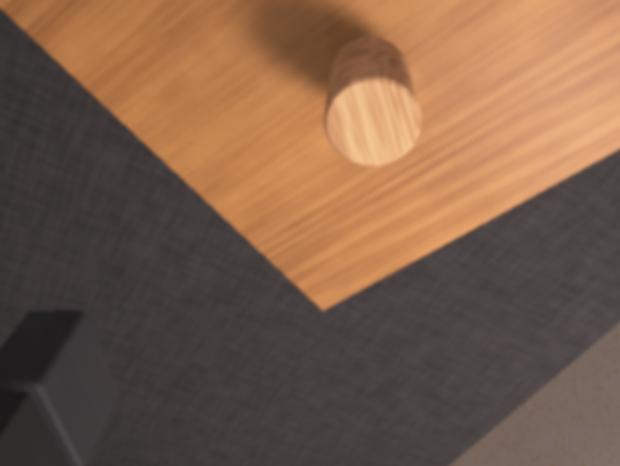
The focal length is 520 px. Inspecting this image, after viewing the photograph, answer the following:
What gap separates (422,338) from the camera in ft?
1.126

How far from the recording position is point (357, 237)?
0.294 metres

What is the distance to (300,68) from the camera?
0.237 metres

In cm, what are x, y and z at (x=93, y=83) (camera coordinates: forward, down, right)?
(25.1, -7.0, -9.9)

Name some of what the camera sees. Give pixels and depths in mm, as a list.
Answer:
- cylinder (372, 102): 188 mm

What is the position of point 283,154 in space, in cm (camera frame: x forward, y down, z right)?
(26.5, -4.0, -1.2)

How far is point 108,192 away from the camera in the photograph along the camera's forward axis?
0.291m

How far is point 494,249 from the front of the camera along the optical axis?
0.967 feet

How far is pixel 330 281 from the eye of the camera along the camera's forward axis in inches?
12.41

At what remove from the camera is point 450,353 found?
13.79 inches

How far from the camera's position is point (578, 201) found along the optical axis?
0.270 m
